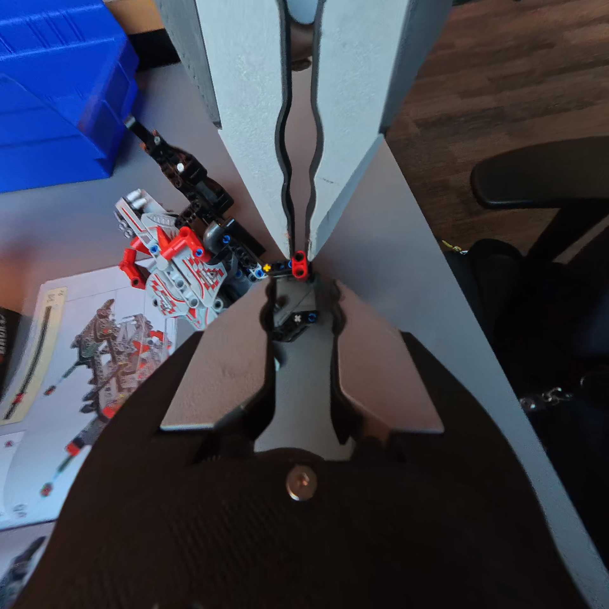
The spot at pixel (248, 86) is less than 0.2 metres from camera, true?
Yes.

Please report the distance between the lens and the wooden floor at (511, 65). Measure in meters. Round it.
Approx. 1.44 metres.

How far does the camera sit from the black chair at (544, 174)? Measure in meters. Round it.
Approx. 0.29 metres.

